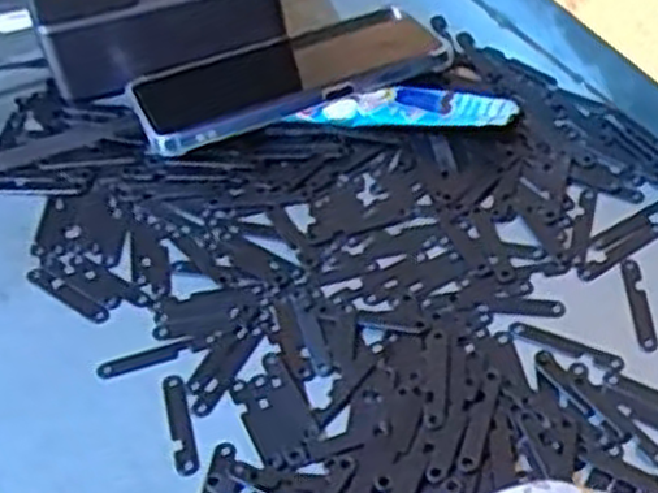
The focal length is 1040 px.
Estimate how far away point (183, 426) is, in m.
0.43
